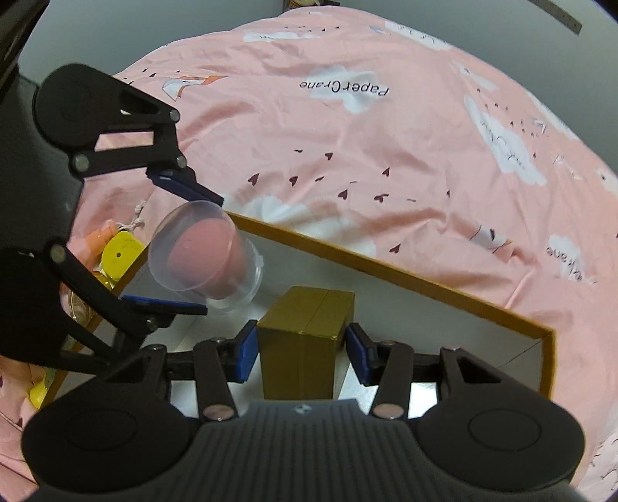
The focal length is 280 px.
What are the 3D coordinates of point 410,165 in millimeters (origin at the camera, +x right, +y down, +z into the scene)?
(150, -133, 378)

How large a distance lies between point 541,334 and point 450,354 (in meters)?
0.137

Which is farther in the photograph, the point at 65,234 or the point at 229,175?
the point at 229,175

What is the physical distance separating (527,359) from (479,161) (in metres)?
0.345

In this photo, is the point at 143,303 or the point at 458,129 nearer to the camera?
the point at 143,303

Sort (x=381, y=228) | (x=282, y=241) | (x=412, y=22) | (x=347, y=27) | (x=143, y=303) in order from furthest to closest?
(x=412, y=22) > (x=347, y=27) > (x=381, y=228) > (x=282, y=241) > (x=143, y=303)

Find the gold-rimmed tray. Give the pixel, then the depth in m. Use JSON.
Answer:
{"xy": [386, 267], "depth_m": 0.188}

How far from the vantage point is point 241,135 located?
0.344 m

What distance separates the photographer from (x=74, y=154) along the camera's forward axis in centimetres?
8.9

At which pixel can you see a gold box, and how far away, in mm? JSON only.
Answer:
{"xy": [305, 336], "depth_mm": 118}

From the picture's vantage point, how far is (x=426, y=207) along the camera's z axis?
0.286m

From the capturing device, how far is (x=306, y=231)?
0.298m

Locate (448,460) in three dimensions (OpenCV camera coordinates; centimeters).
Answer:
(2.7, 3.8, 4.0)

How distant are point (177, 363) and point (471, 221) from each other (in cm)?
32.4

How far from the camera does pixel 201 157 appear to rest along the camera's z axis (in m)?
0.327

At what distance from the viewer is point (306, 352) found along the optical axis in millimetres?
120

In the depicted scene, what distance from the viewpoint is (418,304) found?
197mm

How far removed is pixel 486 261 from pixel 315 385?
23.6 centimetres

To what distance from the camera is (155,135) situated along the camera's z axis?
5.17 inches
